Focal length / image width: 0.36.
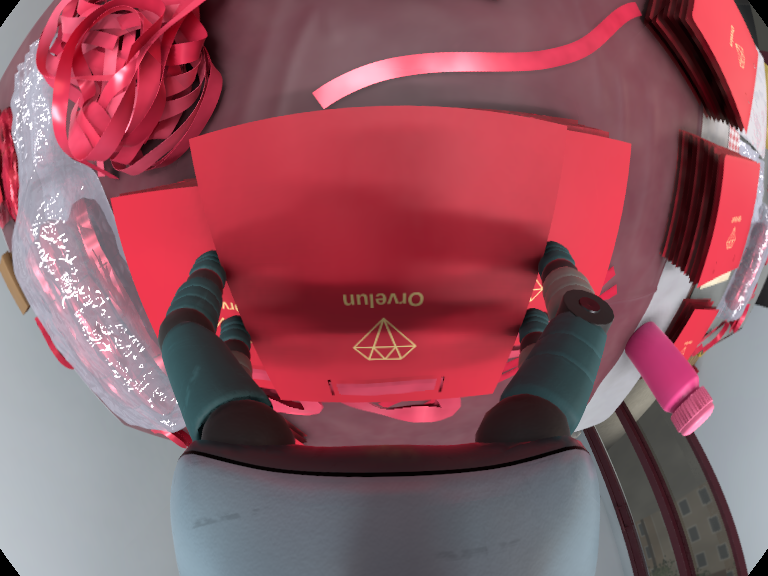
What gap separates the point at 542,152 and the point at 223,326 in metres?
0.157

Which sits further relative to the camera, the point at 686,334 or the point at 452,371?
the point at 686,334

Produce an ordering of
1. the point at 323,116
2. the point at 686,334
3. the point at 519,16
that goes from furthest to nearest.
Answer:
1. the point at 686,334
2. the point at 519,16
3. the point at 323,116

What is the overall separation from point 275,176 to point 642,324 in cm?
46.8

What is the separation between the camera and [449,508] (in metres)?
0.025

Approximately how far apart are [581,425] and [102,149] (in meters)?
0.767

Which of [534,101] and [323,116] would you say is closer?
[323,116]

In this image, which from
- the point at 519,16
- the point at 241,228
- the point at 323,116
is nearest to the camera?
the point at 323,116

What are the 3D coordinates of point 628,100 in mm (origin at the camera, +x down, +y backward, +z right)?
(-166, -138, 216)

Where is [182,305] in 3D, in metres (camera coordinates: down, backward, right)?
(0.005, -0.071, -0.062)

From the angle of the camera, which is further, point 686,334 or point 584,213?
point 686,334

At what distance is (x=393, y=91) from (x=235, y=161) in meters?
0.130

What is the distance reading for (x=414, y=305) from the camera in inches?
4.60

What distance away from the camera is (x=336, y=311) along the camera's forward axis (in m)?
0.118

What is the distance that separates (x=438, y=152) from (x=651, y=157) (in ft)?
0.887

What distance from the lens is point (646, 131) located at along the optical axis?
0.150 m

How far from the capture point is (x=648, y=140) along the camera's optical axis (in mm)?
154

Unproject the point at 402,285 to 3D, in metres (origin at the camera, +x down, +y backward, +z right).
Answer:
(-0.001, -0.111, 0.007)

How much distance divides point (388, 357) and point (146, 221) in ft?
0.524

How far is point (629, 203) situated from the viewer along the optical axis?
0.629ft

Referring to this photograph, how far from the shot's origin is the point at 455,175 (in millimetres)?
86

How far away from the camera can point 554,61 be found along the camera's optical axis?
0.132 metres

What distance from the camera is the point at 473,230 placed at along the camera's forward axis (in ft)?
0.319
